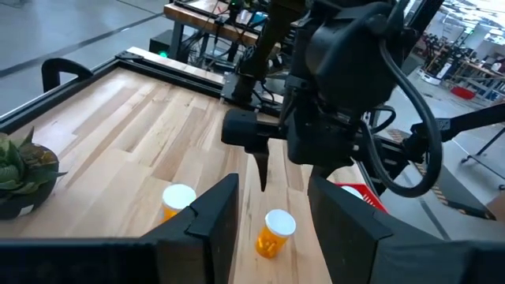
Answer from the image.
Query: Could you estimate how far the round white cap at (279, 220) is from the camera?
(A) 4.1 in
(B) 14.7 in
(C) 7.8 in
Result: B
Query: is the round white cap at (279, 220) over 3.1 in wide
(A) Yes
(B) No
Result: B
